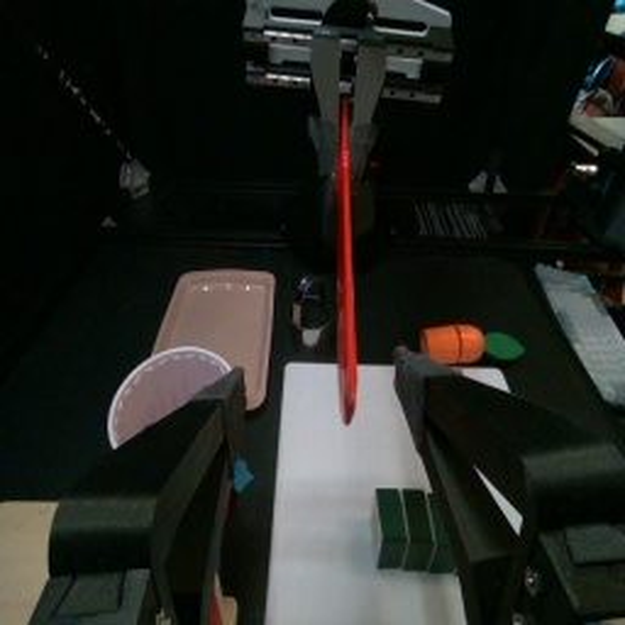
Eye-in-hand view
Input: In this picture, how far from the camera is the point at (318,262), in m? A rough figure will do.
Output: 0.62
